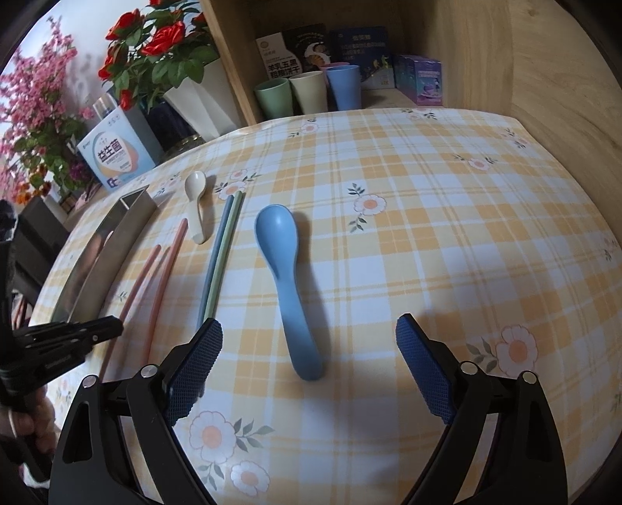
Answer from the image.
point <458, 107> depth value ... 34 centimeters.
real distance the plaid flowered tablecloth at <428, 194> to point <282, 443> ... 24 centimeters.
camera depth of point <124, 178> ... 58 centimeters.
